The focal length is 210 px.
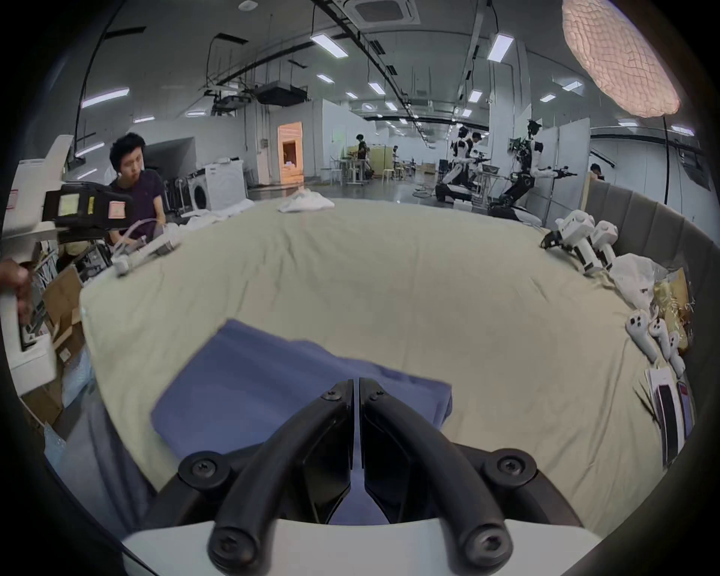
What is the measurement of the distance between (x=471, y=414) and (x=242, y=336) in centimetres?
26.6

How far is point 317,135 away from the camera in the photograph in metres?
5.570

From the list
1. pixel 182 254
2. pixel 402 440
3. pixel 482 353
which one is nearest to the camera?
pixel 402 440

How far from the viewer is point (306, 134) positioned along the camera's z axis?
18.538 feet

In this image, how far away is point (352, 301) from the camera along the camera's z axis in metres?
0.307

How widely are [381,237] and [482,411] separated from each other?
45.5 cm

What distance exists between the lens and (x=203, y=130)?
413.8cm

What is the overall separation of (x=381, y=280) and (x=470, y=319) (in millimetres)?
157

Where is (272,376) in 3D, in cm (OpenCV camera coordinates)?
(-8.9, 8.9, 19.2)

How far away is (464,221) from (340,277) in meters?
0.626

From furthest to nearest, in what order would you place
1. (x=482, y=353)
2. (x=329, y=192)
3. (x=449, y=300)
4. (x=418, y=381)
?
(x=329, y=192), (x=449, y=300), (x=482, y=353), (x=418, y=381)

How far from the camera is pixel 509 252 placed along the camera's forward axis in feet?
1.629

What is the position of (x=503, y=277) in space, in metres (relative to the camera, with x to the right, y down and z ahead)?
(0.294, -0.023, 0.375)

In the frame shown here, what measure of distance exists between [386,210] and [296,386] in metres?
0.771

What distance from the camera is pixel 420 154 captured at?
5668mm

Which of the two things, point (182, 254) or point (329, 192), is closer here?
point (182, 254)

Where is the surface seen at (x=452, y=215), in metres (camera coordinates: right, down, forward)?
(0.381, -0.301, 0.796)

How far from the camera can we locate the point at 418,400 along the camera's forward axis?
175 mm

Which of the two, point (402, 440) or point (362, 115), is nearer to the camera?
point (402, 440)

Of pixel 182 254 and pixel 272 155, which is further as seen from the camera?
pixel 272 155

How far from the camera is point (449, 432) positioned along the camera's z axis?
5.79 inches

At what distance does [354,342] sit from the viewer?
241 millimetres

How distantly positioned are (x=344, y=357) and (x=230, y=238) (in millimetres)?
566
